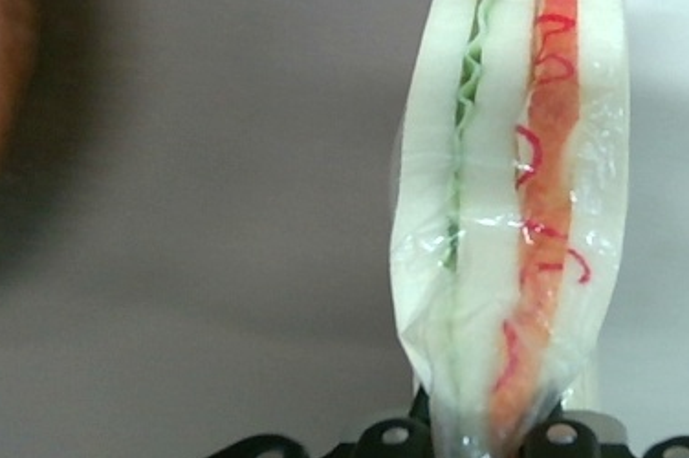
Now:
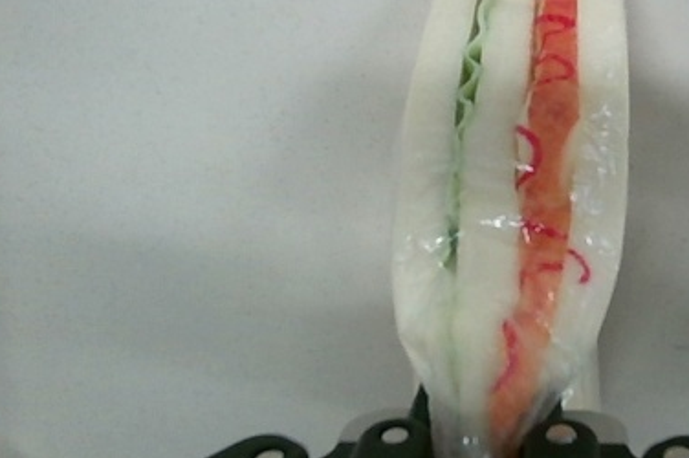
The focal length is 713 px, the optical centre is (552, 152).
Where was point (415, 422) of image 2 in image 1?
on the gripper
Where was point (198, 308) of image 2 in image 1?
[633, 350]
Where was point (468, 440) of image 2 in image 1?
moved
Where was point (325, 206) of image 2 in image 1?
out of view
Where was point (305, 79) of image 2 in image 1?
out of view
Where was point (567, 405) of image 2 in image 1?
on the gripper
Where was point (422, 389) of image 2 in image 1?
on the gripper
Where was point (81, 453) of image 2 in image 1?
hidden
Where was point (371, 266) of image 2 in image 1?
out of view
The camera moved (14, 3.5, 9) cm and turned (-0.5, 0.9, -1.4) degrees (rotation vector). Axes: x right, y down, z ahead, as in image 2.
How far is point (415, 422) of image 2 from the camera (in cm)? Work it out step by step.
Same point in image 1: it moves with the camera, so can't triangulate
Estimated depth ≈ 12.1 cm
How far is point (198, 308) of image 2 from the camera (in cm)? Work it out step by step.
Same point in image 1: (633, 350)
Lens distortion: small
With the camera's turn undone = (633, 350) rotated by (0.5, -0.9, 1.4) degrees = (617, 345)
Parallax in x = 617 - 198 = 419 px
Pixels from centre = 617 - 552 = 65 px
Depth = (focal length · move right - pixels from centre · move ahead) / parallax = (713 · 14 - 65 · 9) / 419 = (9982 - 585) / 419 = 9397 / 419 = 22.4 cm
